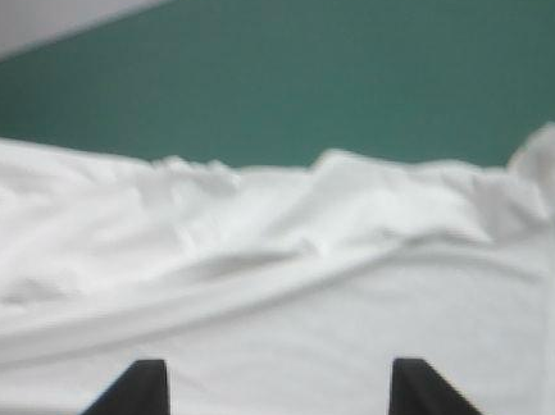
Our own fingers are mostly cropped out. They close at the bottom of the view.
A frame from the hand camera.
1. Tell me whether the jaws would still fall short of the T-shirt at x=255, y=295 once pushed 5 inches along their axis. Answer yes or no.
Yes
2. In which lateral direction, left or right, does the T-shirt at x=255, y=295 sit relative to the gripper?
Left
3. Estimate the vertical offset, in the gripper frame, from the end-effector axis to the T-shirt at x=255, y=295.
5.2 inches down
